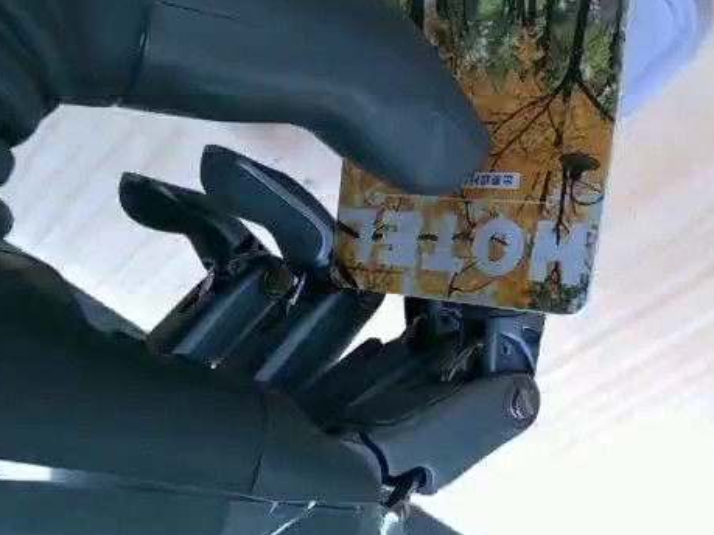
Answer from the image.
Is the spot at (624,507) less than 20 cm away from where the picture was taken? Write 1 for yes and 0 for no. 0
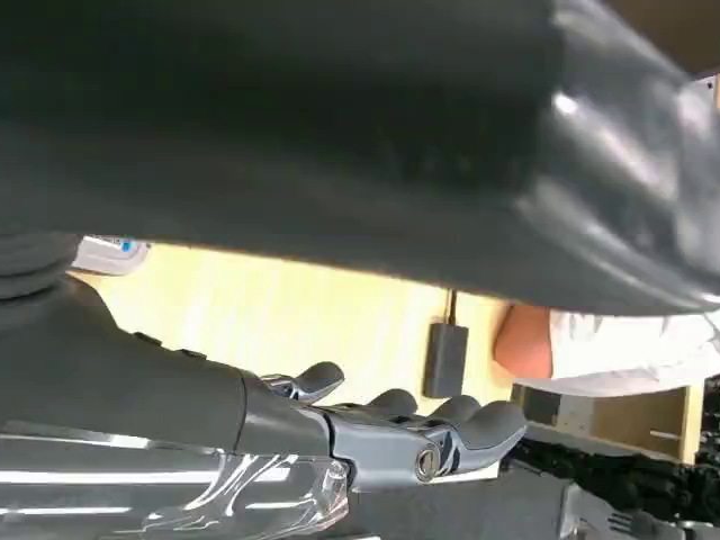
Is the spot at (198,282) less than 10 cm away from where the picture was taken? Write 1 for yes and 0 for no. 0
